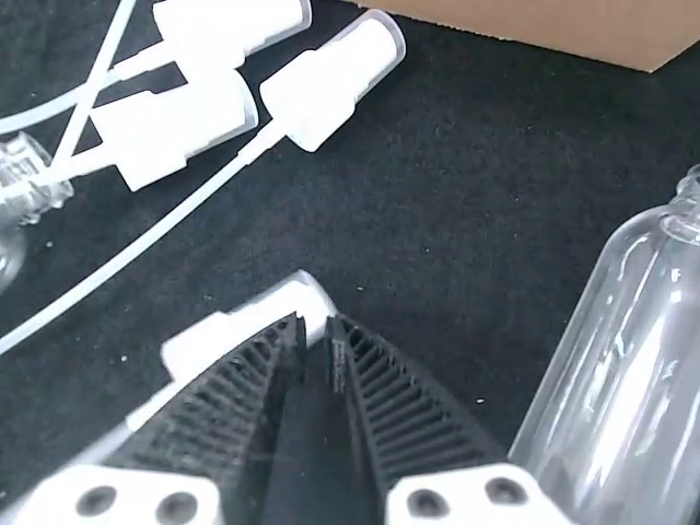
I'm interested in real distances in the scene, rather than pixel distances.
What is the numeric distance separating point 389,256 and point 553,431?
0.07 m

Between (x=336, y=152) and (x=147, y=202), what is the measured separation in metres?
0.06

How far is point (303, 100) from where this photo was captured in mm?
145

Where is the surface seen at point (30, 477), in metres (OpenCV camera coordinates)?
(-0.085, 0.060, 0.134)

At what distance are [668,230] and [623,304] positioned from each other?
0.093ft

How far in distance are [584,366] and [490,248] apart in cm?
4.4

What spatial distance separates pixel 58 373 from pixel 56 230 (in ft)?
0.13

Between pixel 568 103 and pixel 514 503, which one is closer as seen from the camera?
pixel 514 503

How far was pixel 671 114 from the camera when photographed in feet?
0.54

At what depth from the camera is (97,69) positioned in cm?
15.3

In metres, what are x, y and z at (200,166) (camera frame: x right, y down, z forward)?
(-0.043, -0.027, 0.150)

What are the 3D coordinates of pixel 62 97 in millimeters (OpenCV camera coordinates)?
(-85, -48, 151)

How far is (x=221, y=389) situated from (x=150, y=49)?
0.11 meters

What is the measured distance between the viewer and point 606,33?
0.495ft

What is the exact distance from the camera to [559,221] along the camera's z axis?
0.512 ft

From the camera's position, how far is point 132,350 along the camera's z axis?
14.1cm

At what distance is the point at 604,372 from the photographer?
0.485 ft

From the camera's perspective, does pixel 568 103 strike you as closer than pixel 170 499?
No

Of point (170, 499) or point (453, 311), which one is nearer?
point (170, 499)

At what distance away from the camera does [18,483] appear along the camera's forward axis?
13.4 cm

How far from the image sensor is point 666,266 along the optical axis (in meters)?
0.15
